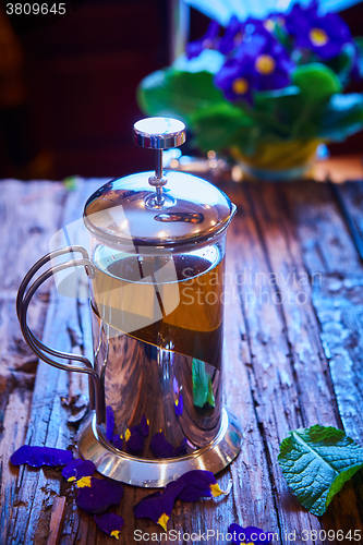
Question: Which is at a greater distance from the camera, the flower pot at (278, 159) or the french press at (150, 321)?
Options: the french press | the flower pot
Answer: the flower pot

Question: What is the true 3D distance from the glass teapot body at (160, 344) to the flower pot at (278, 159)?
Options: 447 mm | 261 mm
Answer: 447 mm

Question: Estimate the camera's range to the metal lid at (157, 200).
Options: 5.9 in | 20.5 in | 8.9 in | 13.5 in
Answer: 20.5 in

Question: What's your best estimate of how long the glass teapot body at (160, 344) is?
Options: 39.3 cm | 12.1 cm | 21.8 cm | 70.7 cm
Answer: 12.1 cm

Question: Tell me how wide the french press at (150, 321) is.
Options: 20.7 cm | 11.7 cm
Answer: 11.7 cm

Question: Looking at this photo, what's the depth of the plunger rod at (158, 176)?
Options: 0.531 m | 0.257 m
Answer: 0.531 m

